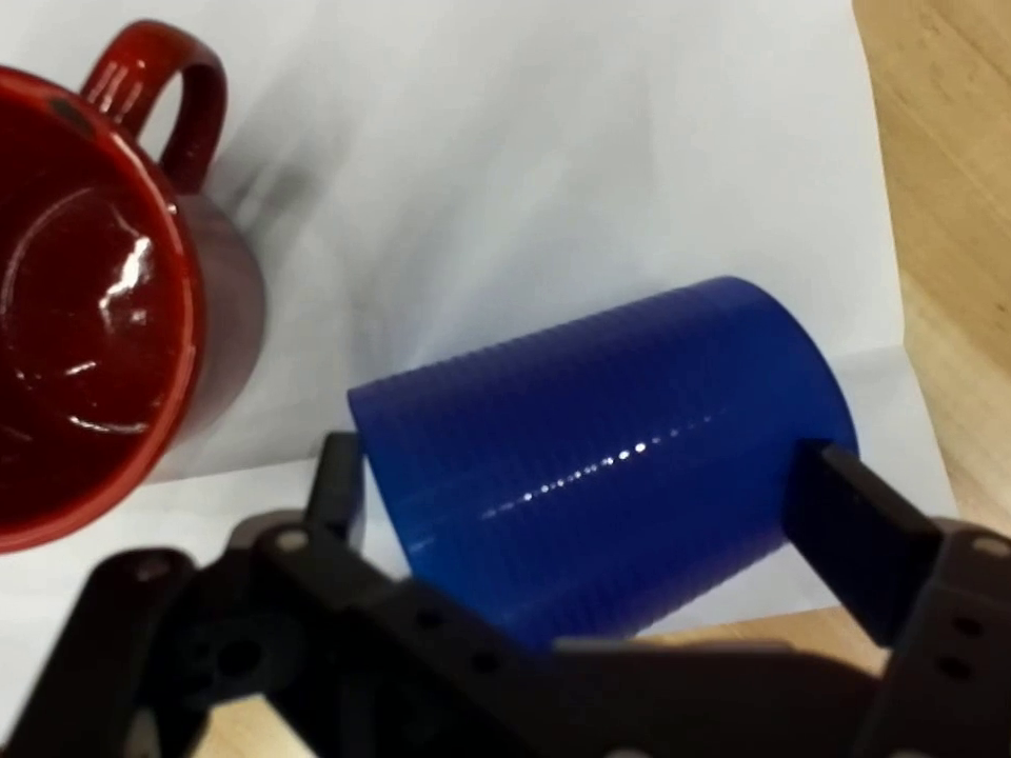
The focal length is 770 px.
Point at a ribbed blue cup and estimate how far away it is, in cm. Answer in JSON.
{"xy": [581, 451], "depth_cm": 14.6}
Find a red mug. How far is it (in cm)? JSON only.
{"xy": [10, 275], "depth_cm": 21.5}
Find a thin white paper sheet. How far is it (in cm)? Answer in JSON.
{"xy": [511, 161], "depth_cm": 22.0}
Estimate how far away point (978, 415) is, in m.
0.222
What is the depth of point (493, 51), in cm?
21.8
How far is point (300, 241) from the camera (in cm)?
22.4
